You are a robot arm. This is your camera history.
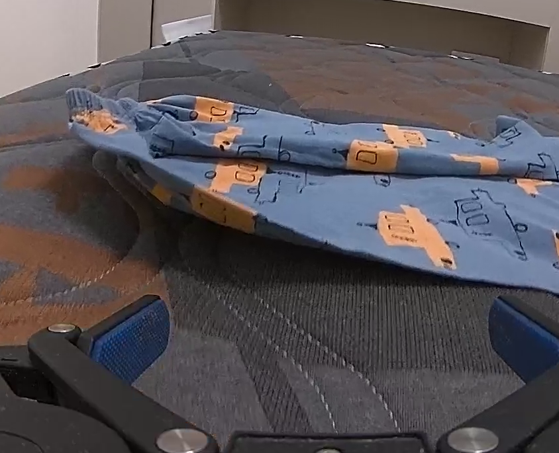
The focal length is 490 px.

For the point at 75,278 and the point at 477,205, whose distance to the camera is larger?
I'd go with the point at 477,205.

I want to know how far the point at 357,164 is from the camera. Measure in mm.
I'd say 406 millimetres.

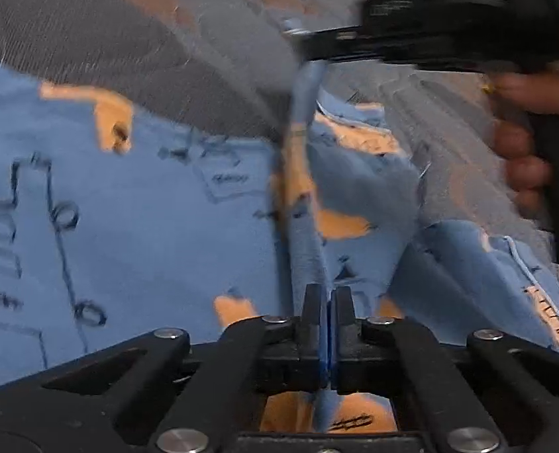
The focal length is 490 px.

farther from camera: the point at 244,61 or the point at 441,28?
Probably the point at 244,61.

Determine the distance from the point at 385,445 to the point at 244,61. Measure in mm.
Looks like 376 millimetres.

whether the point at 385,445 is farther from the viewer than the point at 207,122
No

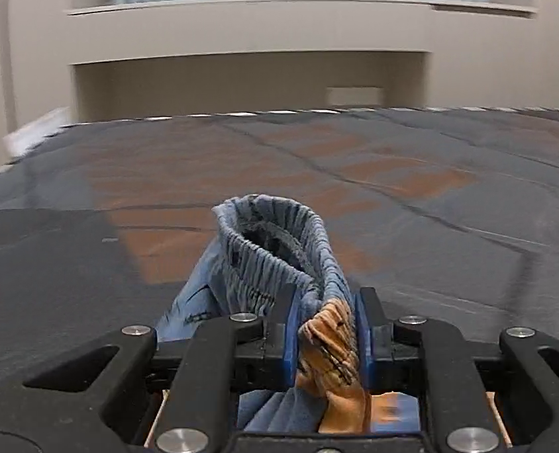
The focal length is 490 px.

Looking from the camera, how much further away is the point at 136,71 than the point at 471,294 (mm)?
The point at 136,71 is farther by 1632 millimetres.

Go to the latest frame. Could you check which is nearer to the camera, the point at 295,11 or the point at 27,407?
The point at 27,407 is in front.

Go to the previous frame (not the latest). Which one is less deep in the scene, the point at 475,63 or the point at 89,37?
The point at 475,63 is nearer.

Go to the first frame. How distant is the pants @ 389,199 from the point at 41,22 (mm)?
Roughly 1781 millimetres.

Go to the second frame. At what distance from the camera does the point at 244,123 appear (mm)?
308 millimetres.

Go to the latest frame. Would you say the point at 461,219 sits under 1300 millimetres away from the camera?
Yes

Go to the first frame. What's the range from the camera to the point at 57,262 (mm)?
Somewhere near 258 millimetres.

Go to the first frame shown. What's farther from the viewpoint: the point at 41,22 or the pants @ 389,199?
That would be the point at 41,22.

